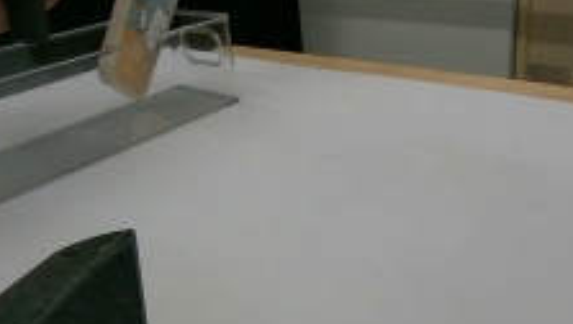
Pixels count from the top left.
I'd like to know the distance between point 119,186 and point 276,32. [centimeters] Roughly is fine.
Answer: About 139cm.
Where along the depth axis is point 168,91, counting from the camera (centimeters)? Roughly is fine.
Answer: About 46cm.
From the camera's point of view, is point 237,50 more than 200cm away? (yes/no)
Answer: No.
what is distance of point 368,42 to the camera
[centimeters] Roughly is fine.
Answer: About 178cm.
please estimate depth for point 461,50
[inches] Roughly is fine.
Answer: About 62in.
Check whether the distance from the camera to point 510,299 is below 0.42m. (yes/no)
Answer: Yes.
